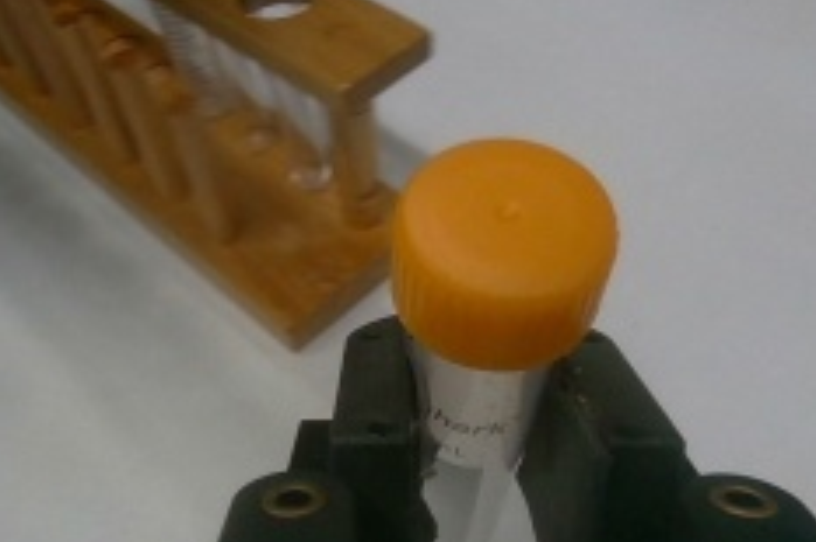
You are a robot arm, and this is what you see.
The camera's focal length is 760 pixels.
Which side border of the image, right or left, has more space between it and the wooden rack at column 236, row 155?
right
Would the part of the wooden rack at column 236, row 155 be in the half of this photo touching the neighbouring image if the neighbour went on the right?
no
